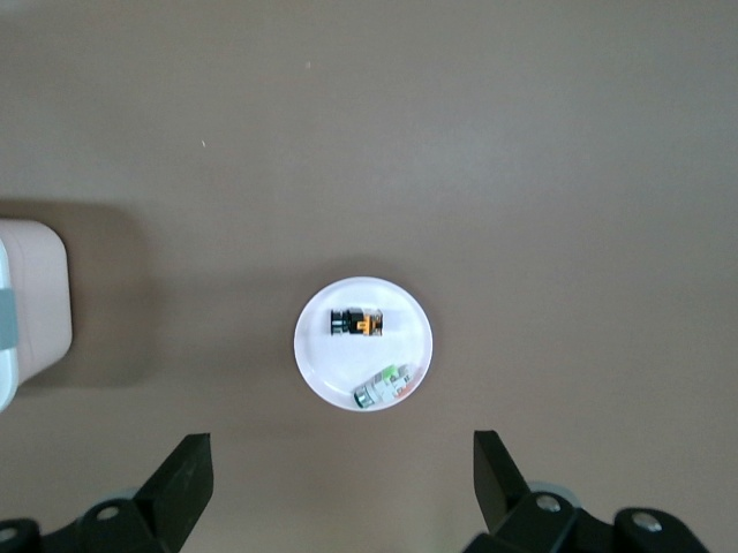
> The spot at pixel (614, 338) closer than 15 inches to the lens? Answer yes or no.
no
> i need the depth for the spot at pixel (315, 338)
Maybe 60.7 centimeters.
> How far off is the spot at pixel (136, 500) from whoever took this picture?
11.5 centimeters.
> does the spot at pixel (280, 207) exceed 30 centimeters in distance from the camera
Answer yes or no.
yes
